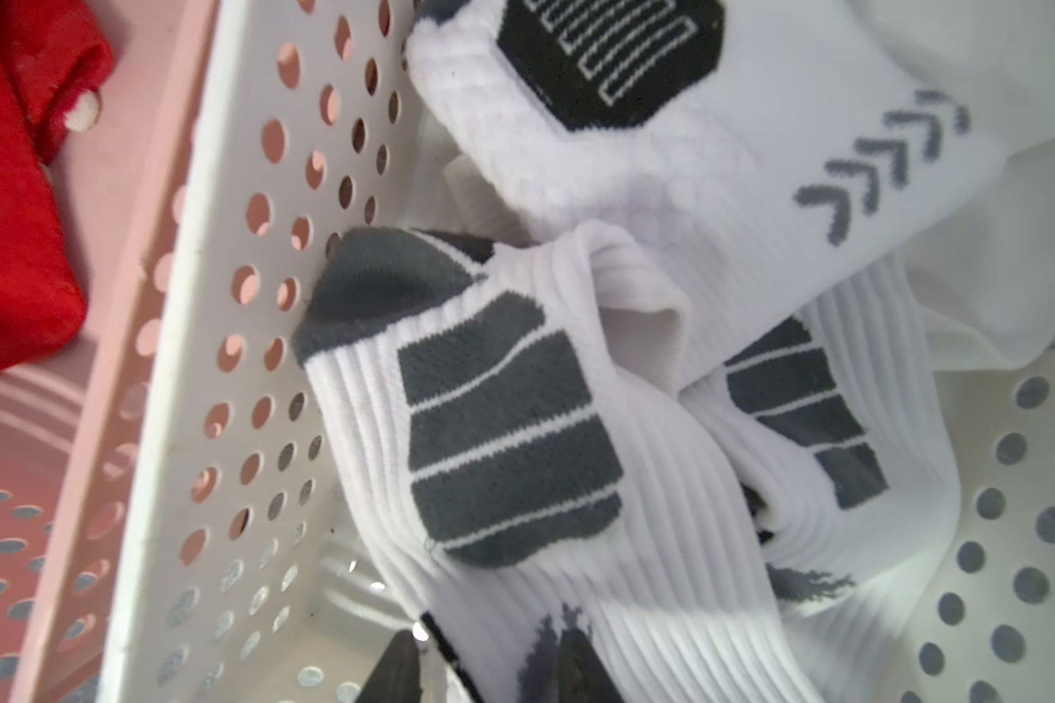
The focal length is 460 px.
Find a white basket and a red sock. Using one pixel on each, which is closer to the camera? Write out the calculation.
White basket: at (254, 619), depth ≈ 14.4 cm
Red sock: at (53, 47), depth ≈ 16.9 cm
Depths: 14.4 < 16.9
Closer to the camera: white basket
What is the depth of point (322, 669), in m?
0.165
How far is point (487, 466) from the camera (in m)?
0.092
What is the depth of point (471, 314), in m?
0.097
